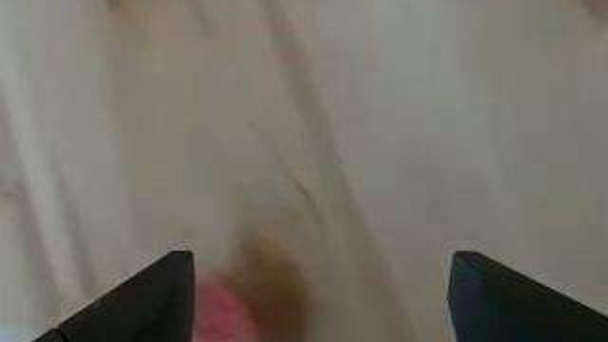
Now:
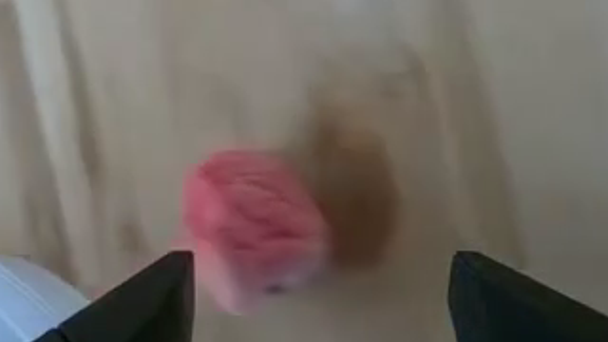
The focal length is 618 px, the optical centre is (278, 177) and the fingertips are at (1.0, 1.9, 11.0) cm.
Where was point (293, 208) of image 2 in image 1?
[233, 316]
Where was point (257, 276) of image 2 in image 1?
out of view
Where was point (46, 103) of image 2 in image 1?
[54, 250]
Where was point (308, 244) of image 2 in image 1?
out of view
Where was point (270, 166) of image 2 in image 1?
[214, 285]
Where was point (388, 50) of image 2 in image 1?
[287, 188]
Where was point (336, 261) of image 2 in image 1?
out of view
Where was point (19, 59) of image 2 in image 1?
[33, 222]
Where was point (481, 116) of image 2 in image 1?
[360, 229]
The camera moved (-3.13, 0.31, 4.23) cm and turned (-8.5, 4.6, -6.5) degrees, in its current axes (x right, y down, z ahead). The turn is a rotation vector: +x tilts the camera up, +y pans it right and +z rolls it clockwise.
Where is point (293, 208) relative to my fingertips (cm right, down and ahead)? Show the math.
Match in image 1: (233, 316)
Lens distortion: small
Corrected for the turn = (233, 316) rotated by (8.5, -4.6, 6.5) degrees = (174, 214)
Shift in x = 174 - 293 = -119 px
Pixels from centre = 174 - 278 = -104 px
Depth = (focal length × move right - pixels from centre × move ahead) / shift = (618 × (-3.13) - (-104) × 4.23) / (-119) = (-1934.34 - (-439.92)) / (-119) = -1494.42 / (-119) = 12.6 cm
Right of the camera = (x - centre x) × depth / focal length = (293 - 278) × 12.6 / 618 = 0.3 cm
Down from the camera = (y - centre y) × depth / focal length = (208 - 177) × 12.6 / 618 = 0.6 cm
Offset = (right, down, depth) - fingertips = (0.3, 0.6, 12.6) - (1.0, 1.9, 11.0) = (-0.7, -1.3, 1.6) cm
Between the fingers? no
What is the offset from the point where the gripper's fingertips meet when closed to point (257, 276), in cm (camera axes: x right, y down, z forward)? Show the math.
Match in image 1: out of view, so can't triangulate
Depth by eye ≈ 11.5 cm
Right of the camera = (x - centre x) × depth / focal length = (257 - 278) × 11.5 / 618 = -0.4 cm
Down from the camera = (y - centre y) × depth / focal length = (276 - 177) × 11.5 / 618 = 1.8 cm
Offset = (right, down, depth) - fingertips = (-0.4, 1.8, 11.5) - (1.0, 1.9, 11.0) = (-1.4, -0.1, 0.5) cm
Between the fingers? maybe
